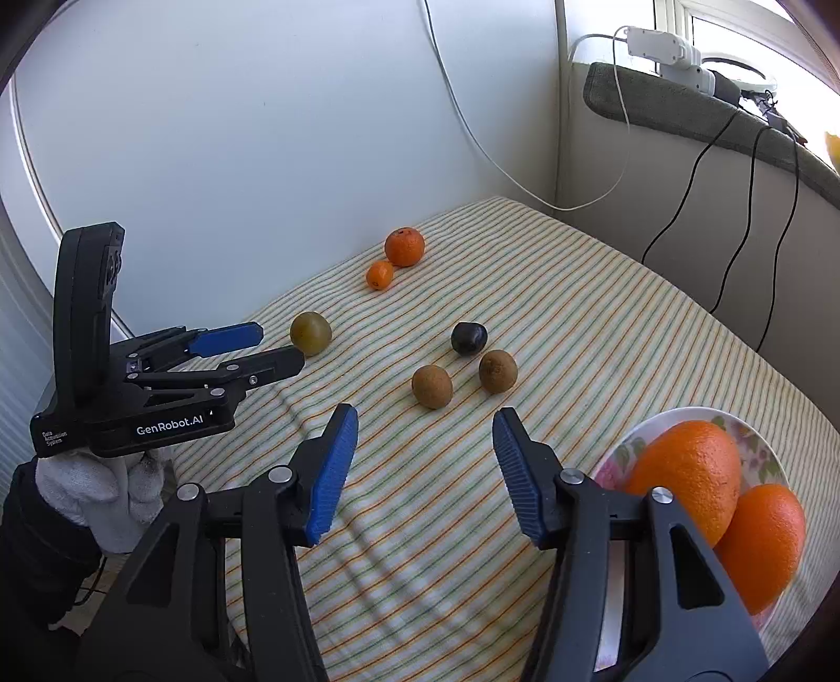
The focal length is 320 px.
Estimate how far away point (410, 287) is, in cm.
28.9
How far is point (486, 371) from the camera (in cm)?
19.9
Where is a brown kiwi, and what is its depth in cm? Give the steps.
Location: (497, 368)
Endpoints: (498, 350), (498, 393)
Span in the image = 393 − 350 = 43 px
Actual span ≈ 2.7 cm
Distance from the camera = focal length × actual span ÷ span in the image = 320 × 2.7 ÷ 43 = 20.1 cm
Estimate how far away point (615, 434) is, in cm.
17.1
